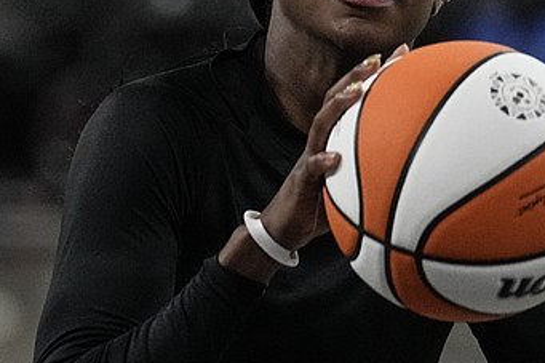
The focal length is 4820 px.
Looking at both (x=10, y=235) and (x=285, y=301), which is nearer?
(x=285, y=301)

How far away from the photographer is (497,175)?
15.5 feet

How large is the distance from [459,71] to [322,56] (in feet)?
1.60

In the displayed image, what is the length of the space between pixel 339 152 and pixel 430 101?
15 cm

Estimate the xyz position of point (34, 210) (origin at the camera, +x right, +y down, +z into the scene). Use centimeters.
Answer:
(-145, 18, 2935)

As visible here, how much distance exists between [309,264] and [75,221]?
317mm

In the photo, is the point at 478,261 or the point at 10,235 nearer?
the point at 478,261

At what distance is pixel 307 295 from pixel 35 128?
83.7ft

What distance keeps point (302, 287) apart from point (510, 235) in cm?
47

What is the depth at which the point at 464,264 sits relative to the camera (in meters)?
4.75

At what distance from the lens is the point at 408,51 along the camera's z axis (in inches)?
192

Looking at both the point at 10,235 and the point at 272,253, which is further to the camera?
the point at 10,235

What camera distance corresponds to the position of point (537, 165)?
15.4 feet

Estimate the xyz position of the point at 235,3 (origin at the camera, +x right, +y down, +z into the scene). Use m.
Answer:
(-0.22, -1.08, 29.36)

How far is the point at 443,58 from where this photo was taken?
4.79 meters

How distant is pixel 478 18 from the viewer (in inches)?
1014

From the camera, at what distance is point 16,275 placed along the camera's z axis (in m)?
23.9

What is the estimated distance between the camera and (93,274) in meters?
4.92

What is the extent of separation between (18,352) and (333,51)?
14273 mm

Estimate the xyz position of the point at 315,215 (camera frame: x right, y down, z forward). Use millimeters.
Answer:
(42, 33, 4676)

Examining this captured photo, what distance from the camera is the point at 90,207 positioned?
16.3ft
